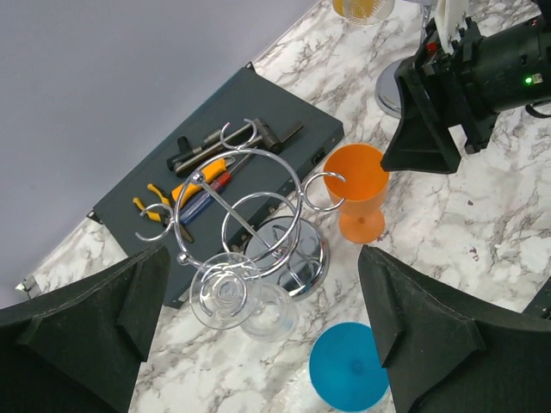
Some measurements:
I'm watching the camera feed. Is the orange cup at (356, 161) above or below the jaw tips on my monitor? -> above
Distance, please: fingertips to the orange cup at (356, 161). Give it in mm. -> 343
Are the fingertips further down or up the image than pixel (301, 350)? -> up
